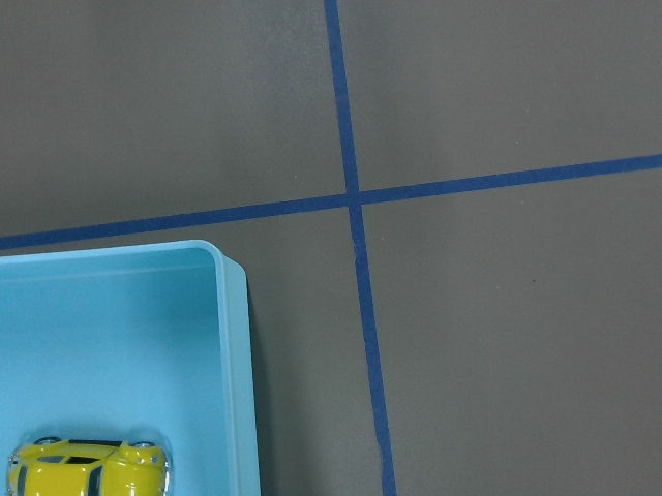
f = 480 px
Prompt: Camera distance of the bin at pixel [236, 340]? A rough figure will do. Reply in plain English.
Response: The bin at pixel [236, 340] lies at roughly 294 millimeters from the camera.

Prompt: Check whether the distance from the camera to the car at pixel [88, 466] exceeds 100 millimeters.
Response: yes

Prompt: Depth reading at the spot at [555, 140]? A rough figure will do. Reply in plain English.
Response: The camera depth at the spot at [555, 140] is 371 millimeters.

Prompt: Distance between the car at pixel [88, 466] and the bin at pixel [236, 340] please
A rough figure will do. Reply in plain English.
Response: The vector from the car at pixel [88, 466] to the bin at pixel [236, 340] has a length of 151 millimeters.

